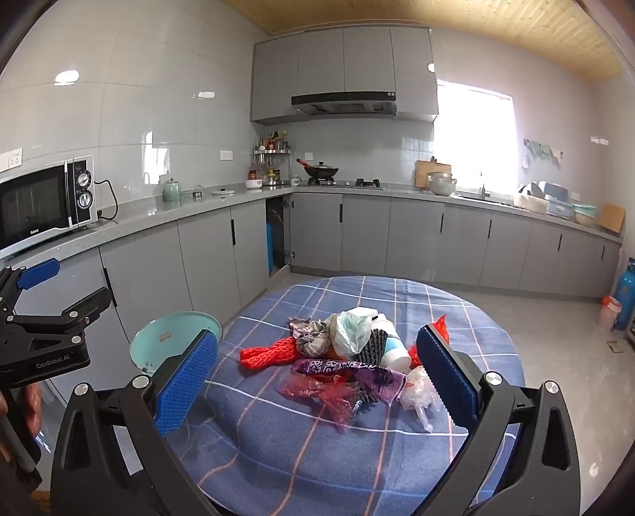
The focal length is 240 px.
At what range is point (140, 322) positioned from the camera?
0.768 metres

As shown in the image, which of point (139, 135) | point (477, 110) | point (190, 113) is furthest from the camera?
point (477, 110)

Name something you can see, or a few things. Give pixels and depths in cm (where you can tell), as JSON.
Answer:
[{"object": "red mesh net", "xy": [270, 353]}, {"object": "purple wrapper", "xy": [349, 371], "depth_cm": 30.3}, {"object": "blue checked cloth", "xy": [298, 445], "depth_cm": 22.8}, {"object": "blue gas cylinder", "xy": [627, 294]}]

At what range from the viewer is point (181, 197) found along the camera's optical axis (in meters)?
1.445

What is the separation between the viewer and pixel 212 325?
513 millimetres

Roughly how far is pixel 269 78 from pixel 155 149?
4.622 ft

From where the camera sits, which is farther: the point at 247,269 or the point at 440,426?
the point at 247,269

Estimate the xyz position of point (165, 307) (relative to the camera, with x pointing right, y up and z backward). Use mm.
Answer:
(-638, -204, -901)

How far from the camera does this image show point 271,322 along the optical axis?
48.9 centimetres

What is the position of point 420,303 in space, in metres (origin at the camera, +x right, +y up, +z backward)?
(0.264, -0.107, -0.560)

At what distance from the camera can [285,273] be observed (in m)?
2.149

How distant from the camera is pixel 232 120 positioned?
1.883 metres

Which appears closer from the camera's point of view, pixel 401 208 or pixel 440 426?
pixel 440 426

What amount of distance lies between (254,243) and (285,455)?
1439 mm

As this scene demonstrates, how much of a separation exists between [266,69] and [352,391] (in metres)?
2.691

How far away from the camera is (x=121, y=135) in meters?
0.942

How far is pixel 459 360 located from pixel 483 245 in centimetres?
203.1

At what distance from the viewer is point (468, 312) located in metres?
0.494
